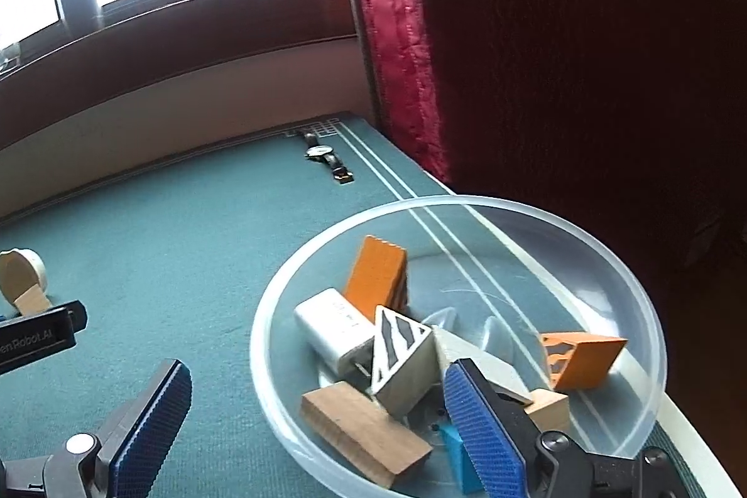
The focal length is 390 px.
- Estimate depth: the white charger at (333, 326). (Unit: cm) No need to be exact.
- 21 centimeters
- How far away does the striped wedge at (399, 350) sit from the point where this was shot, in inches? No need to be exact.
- 7 inches
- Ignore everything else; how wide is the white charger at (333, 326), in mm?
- 32 millimeters
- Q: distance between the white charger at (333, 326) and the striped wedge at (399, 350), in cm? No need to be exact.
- 4 centimeters
